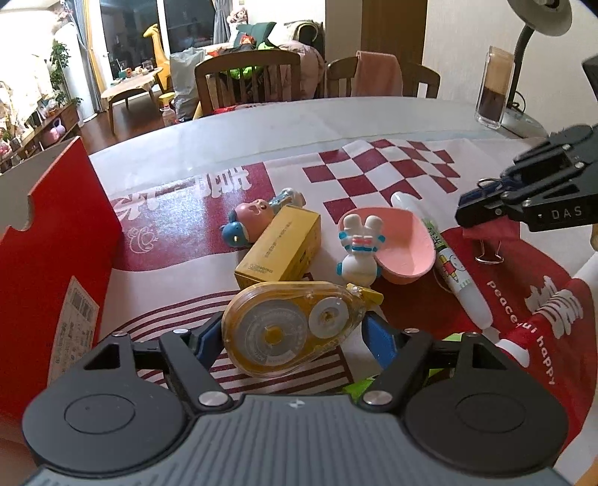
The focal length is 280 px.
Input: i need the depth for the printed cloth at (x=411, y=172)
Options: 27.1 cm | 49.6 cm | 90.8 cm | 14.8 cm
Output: 27.1 cm
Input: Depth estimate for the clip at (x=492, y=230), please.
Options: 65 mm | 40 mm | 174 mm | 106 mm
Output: 174 mm
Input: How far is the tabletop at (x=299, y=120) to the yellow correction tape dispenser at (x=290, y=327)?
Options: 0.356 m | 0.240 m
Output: 0.356 m
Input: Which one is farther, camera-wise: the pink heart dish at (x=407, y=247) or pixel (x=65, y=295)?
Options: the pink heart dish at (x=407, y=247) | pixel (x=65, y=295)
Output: the pink heart dish at (x=407, y=247)
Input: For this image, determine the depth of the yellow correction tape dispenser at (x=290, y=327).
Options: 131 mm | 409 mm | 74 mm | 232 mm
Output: 131 mm
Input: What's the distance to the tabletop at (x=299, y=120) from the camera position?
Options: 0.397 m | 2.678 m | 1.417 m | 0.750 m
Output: 0.397 m
